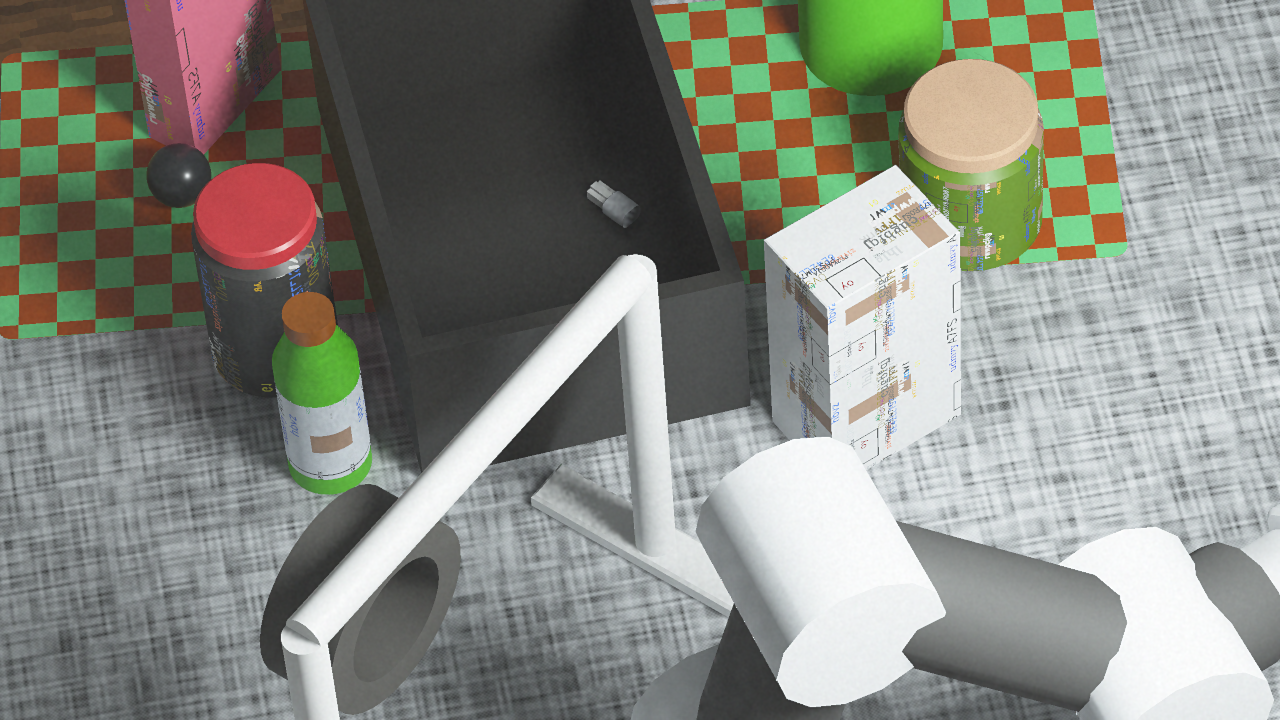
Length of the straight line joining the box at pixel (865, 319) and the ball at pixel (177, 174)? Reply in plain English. The segment joining the box at pixel (865, 319) and the ball at pixel (177, 174) has a length of 0.48 m.
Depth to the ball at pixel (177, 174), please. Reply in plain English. The camera sees the ball at pixel (177, 174) at a depth of 3.49 m.
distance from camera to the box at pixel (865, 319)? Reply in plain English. The camera is separated from the box at pixel (865, 319) by 3.26 m.
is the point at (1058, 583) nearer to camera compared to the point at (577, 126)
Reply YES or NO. YES
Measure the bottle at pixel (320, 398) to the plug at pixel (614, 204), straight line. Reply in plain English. The actual distance between the bottle at pixel (320, 398) and the plug at pixel (614, 204) is close to 0.27 m.
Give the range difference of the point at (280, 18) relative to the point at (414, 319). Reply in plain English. Subtracting the depth of the point at (414, 319) from that of the point at (280, 18) gives 1.36 m.
